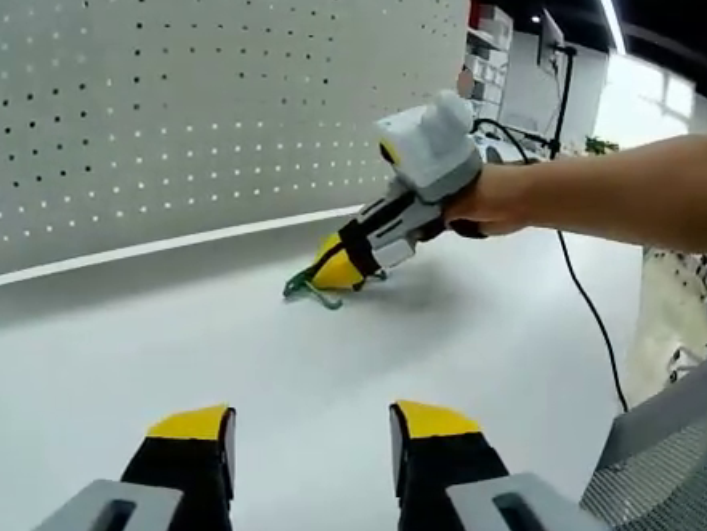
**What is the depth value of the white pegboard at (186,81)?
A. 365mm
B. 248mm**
B

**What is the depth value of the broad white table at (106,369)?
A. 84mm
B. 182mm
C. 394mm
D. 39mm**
B

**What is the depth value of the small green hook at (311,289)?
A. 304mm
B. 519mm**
A

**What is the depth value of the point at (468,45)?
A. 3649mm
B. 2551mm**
A

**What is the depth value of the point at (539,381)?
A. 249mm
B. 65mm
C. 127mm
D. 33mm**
A

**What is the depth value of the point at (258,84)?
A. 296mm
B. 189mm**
A

